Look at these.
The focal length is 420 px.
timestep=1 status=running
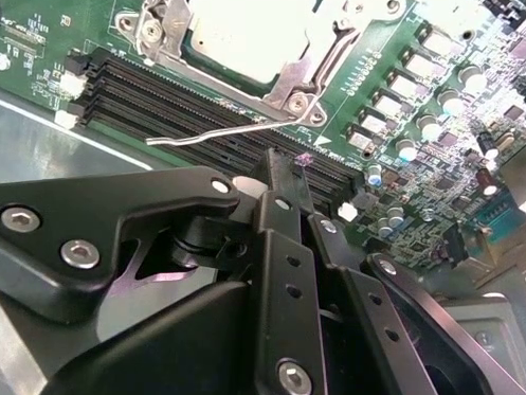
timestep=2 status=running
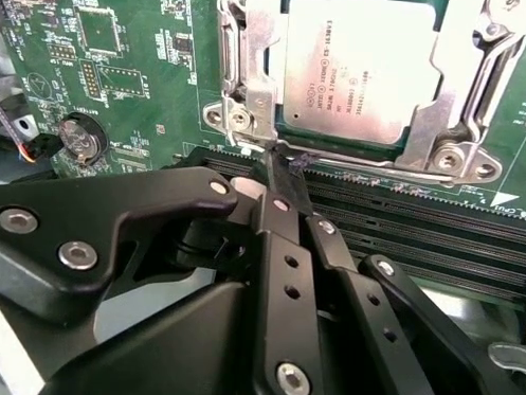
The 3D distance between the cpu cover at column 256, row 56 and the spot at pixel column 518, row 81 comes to 0.074 m.
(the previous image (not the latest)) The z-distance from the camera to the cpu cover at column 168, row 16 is 0.166 m.
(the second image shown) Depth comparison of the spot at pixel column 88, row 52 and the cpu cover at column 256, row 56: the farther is the spot at pixel column 88, row 52.
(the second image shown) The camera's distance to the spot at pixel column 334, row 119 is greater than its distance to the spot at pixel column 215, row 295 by 0.051 m.
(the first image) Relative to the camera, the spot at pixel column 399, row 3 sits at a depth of 0.161 m.
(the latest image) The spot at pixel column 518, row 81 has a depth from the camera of 0.116 m.
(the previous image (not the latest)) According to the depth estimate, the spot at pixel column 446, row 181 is 0.213 m from the camera.
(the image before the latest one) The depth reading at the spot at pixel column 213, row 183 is 0.114 m.
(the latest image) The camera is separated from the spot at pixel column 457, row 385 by 0.092 m.
